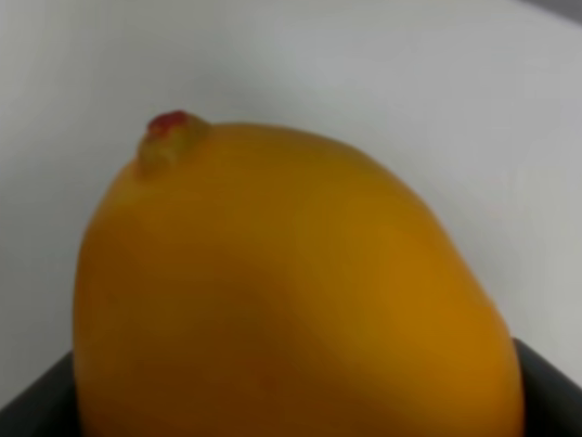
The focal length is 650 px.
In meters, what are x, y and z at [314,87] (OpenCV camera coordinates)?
(0.006, -0.035, 0.177)

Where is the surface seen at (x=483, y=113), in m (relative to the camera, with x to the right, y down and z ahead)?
(0.052, -0.028, 0.177)

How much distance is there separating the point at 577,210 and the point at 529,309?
2.9 centimetres

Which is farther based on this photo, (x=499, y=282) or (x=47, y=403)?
(x=499, y=282)

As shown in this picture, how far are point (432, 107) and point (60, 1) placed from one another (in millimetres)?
105

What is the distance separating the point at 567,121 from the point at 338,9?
6.8 centimetres

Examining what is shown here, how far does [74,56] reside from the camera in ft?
0.579

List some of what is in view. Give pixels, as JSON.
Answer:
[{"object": "mango", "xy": [294, 307]}]

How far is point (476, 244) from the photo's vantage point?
6.66 inches

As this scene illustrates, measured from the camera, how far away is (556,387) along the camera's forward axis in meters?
0.106

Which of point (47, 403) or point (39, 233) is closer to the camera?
point (47, 403)

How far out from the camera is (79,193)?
6.64 inches

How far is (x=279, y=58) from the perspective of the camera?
17.8cm

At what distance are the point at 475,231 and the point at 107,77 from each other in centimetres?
10.5

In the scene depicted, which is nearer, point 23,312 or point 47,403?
point 47,403

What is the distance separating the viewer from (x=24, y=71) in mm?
176

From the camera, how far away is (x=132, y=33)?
0.179m

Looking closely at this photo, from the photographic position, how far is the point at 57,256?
0.165 metres
